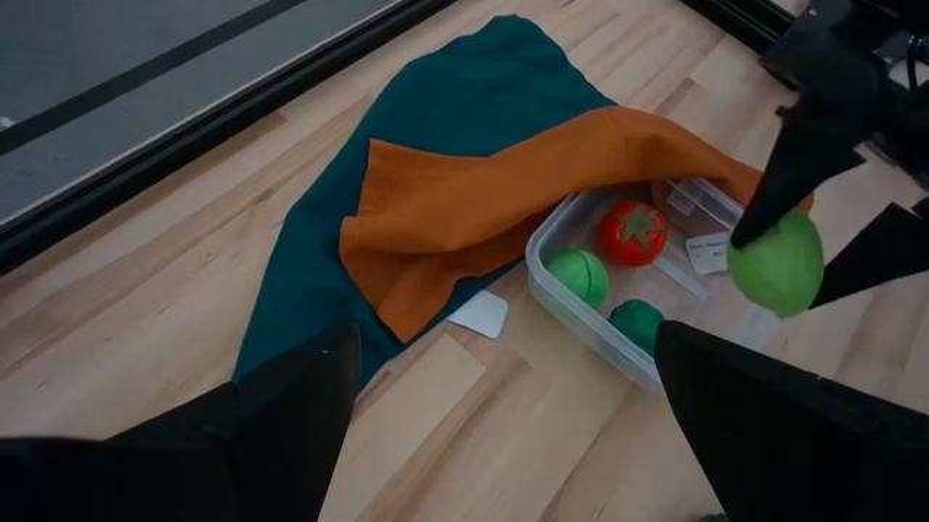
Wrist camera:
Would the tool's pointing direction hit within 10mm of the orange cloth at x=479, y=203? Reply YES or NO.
NO
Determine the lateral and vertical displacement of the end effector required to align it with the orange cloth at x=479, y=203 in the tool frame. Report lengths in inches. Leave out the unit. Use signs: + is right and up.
[-0.1, -1.0]
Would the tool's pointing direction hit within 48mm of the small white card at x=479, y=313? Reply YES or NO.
NO
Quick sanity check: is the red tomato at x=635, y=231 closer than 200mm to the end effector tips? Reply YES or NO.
NO
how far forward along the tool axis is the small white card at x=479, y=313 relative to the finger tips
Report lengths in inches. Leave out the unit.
9.5
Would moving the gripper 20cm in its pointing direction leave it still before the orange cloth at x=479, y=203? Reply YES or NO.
YES
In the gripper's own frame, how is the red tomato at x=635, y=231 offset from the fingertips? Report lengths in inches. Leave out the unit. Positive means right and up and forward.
[4.8, -1.8, 10.5]
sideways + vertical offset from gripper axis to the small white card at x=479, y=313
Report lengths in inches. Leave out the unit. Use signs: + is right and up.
[-0.1, -4.3]
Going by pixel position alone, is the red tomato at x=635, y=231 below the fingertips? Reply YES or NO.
NO
